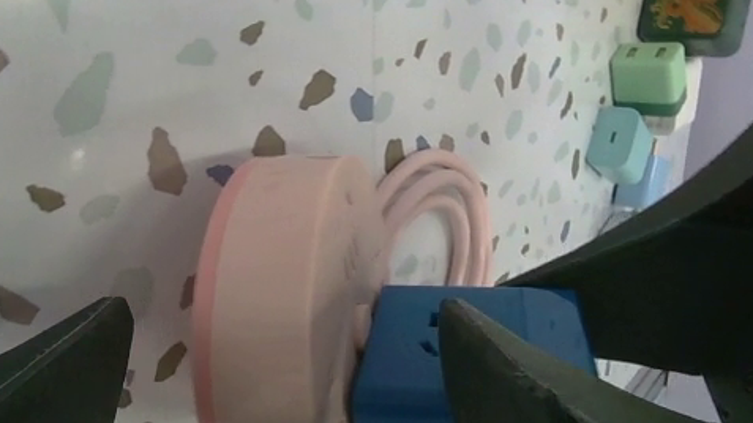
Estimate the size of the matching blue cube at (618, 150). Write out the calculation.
Actual span ~ 5.0 cm
Edges: (609, 179), (632, 109)
Span in the image = sqrt((632 - 609)**2 + (179 - 109)**2) = 74 px
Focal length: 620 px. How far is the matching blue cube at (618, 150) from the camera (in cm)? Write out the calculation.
Depth = focal length * actual span / span in the image = 620 * 5.0 / 74 = 41.9 cm
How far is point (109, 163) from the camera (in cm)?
16.5
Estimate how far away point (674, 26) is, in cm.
42.4
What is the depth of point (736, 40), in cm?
42.4
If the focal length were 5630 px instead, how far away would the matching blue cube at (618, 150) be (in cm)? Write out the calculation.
Depth = focal length * actual span / span in the image = 5630 * 5.0 / 74 = 380.4 cm
